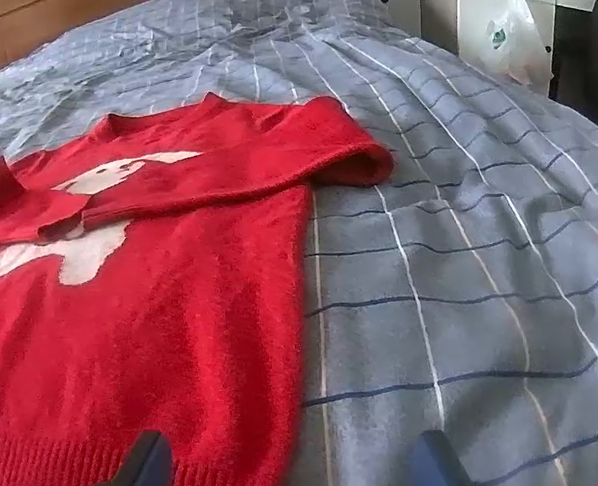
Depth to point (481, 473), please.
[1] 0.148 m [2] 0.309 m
[1] 0.148 m

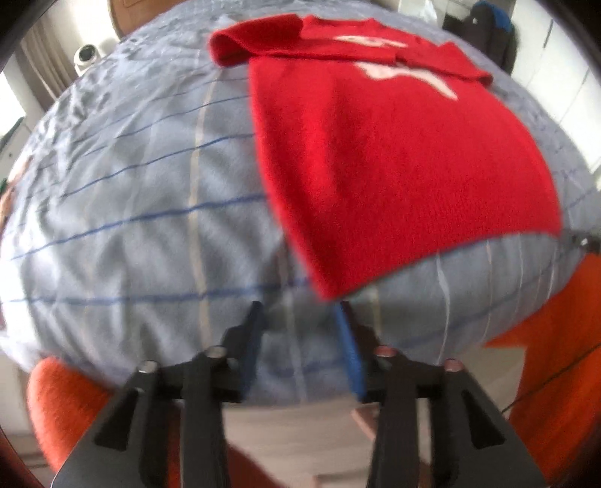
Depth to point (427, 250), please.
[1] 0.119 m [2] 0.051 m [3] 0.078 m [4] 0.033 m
[1] 0.119 m

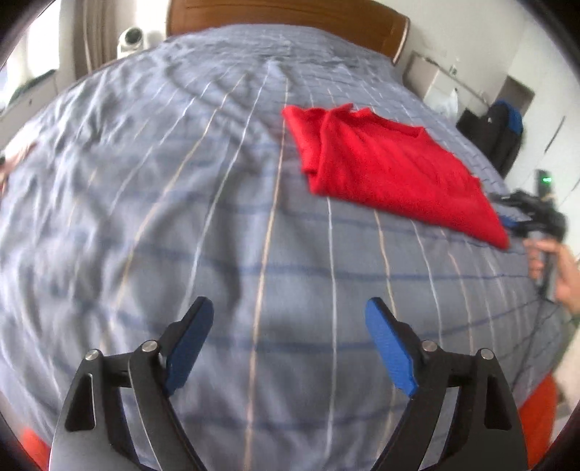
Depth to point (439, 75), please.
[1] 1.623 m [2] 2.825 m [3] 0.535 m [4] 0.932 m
[4] 0.932 m

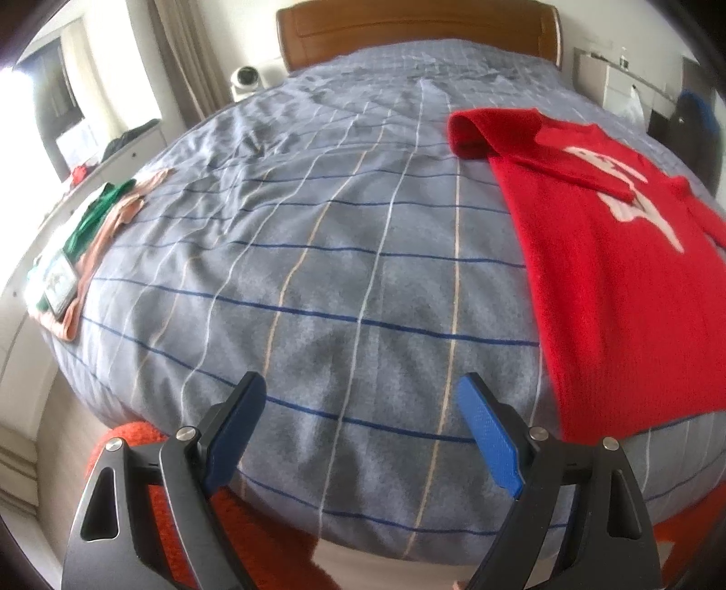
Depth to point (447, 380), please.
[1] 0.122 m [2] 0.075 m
[1] 0.122 m

